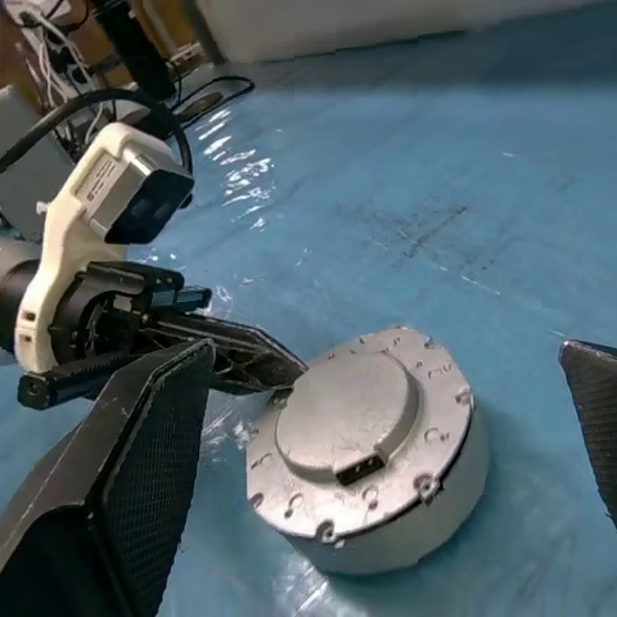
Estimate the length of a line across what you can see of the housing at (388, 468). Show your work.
Actual size ≈ 7.8 cm
Edges: (297, 380), (454, 532)
Size in the image = √((454 - 297)² + (532 - 380)²) = 219 px
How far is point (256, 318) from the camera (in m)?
0.333
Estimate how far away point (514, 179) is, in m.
0.340
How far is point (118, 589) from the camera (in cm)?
6.2
